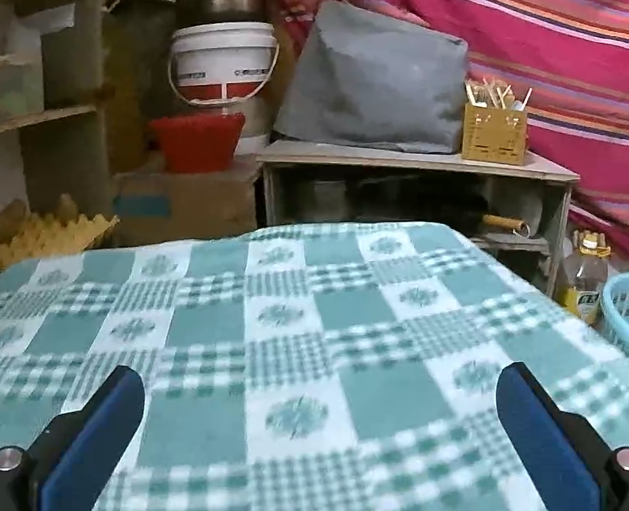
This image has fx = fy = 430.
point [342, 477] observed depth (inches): 10.2
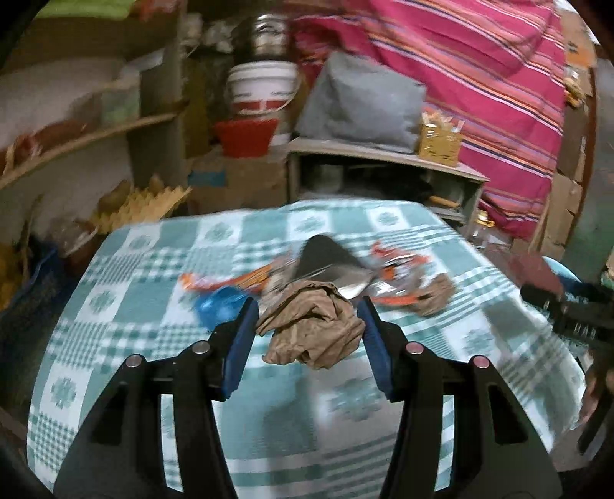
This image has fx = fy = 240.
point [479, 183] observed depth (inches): 27.8
